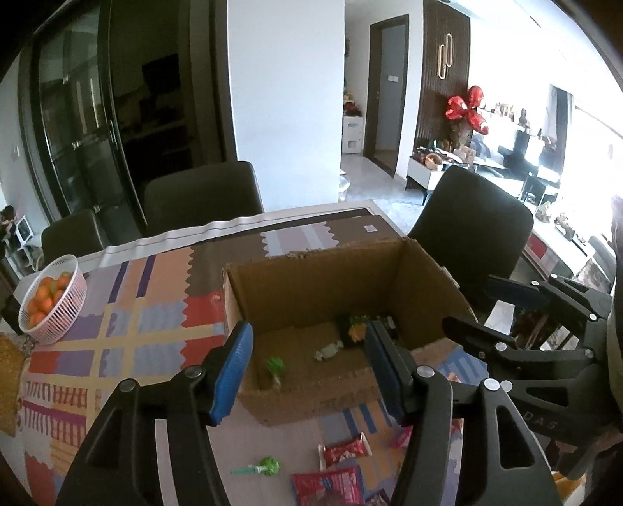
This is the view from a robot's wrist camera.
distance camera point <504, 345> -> 89 mm from the camera.
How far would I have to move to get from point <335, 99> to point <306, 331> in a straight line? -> That's roughly 1234 mm.
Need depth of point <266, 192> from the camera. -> About 1351 mm from the camera.
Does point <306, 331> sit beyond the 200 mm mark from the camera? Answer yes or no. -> yes
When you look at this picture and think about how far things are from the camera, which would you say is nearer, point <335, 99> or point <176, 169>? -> Point <335, 99>.
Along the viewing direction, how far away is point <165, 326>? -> It's roughly 354 mm from the lens.
